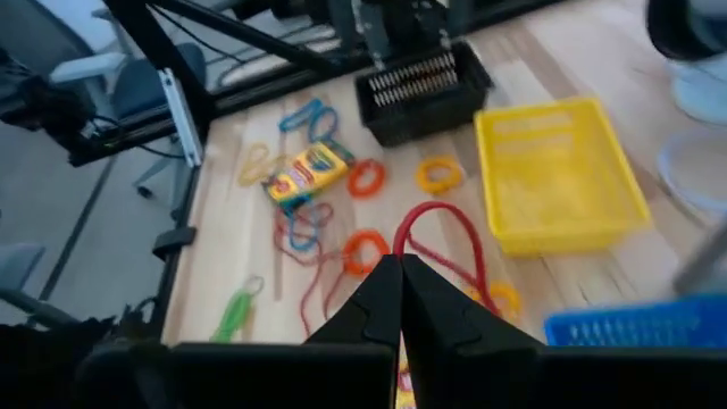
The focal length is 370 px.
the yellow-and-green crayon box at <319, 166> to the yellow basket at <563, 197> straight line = 28 centimetres
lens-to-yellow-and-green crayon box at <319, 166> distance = 48 centimetres
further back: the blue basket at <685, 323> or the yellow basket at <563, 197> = the yellow basket
